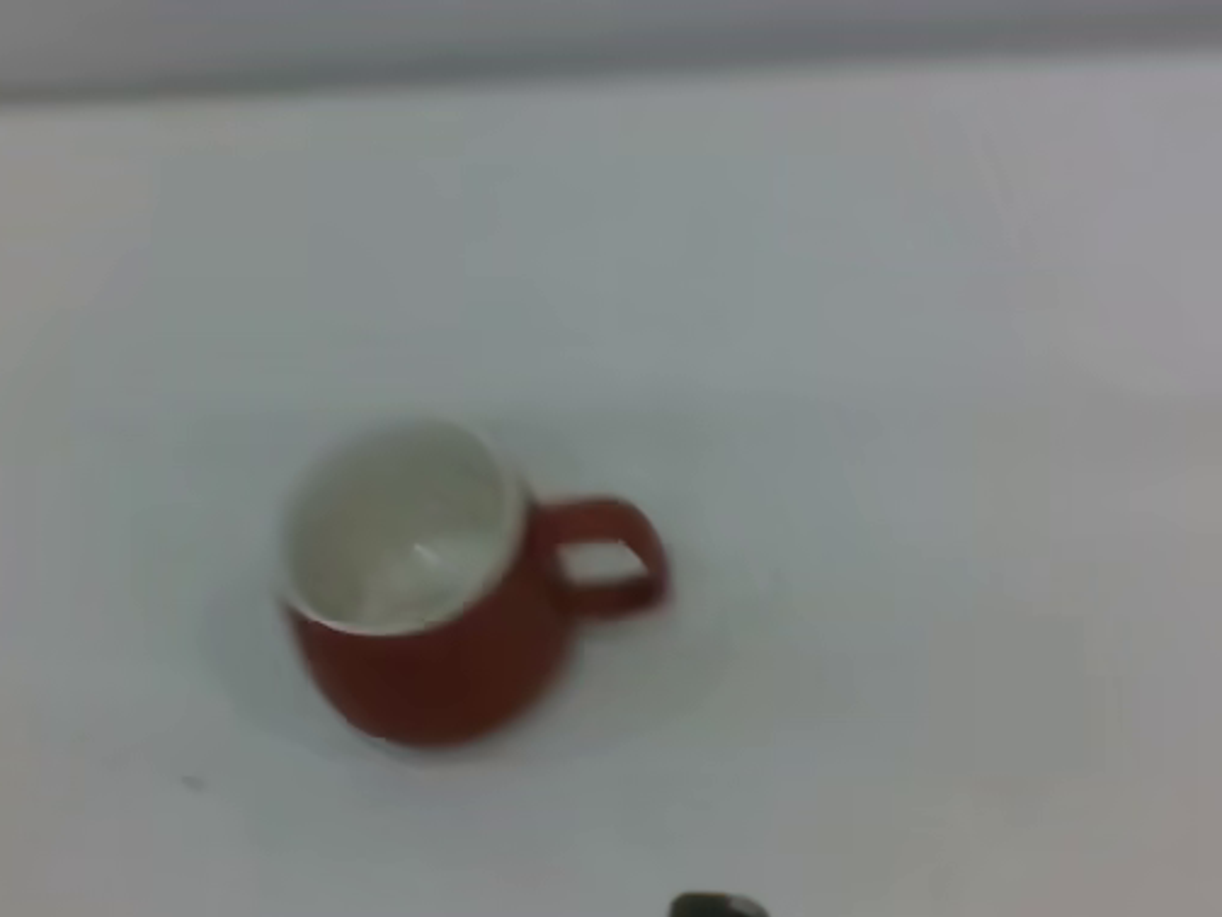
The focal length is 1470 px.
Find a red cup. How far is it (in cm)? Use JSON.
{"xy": [384, 641], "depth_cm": 40.8}
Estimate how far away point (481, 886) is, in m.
0.460
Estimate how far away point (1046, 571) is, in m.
0.471
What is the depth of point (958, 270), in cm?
53.1
